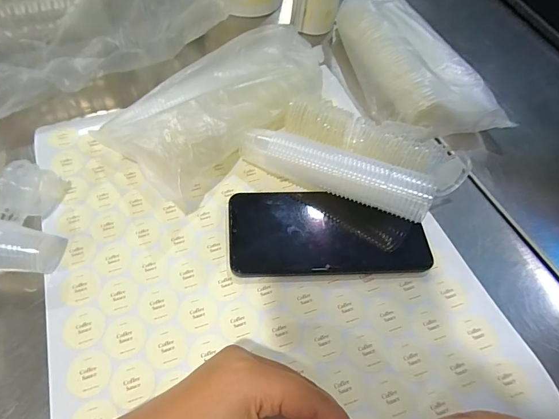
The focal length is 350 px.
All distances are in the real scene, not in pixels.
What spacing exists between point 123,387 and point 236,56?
292mm

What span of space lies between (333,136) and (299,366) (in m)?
0.194

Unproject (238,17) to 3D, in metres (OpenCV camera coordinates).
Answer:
(-0.055, -0.253, 0.455)

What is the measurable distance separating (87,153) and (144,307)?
0.167m

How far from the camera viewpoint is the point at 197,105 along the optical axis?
0.945 ft

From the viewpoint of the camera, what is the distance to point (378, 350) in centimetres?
25.7

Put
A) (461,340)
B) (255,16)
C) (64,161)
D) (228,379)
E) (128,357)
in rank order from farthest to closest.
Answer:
(255,16) → (64,161) → (461,340) → (128,357) → (228,379)

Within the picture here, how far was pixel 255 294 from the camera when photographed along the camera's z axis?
26.8cm

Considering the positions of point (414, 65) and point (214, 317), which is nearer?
point (214, 317)

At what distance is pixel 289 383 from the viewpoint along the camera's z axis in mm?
176

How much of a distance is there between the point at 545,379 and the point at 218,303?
9.15 inches

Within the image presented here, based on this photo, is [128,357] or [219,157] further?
[219,157]

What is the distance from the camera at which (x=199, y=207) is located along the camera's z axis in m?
0.304

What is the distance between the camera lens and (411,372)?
0.250m

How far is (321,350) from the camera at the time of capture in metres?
0.253

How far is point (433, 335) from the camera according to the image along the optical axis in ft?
0.870

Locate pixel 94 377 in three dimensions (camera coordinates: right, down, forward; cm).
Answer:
(-12.6, 11.5, 22.6)

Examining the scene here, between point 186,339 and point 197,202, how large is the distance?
117 millimetres

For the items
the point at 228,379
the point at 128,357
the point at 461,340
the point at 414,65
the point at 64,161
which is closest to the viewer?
the point at 228,379

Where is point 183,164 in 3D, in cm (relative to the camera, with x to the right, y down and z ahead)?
(-7.5, -3.5, 26.5)

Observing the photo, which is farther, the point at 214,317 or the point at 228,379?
the point at 214,317

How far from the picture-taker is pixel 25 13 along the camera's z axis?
349mm

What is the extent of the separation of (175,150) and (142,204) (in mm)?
68
